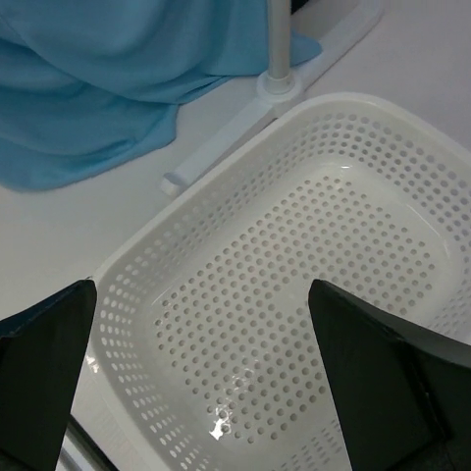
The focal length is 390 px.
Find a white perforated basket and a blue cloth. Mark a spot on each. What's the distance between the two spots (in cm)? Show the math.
White perforated basket: at (350, 195), depth ~ 41.2 cm
Blue cloth: at (45, 92), depth ~ 40.3 cm
Difference across the image ~ 34.3 cm
Depth difference = 41.2 - 40.3 = 0.9 cm
Straight-line distance = sqrt(difference across the image**2 + depth difference**2) = sqrt(34.3**2 + 0.9**2) = 34.3 cm
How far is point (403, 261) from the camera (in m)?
0.38
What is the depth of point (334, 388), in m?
0.12
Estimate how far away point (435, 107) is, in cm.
44.3
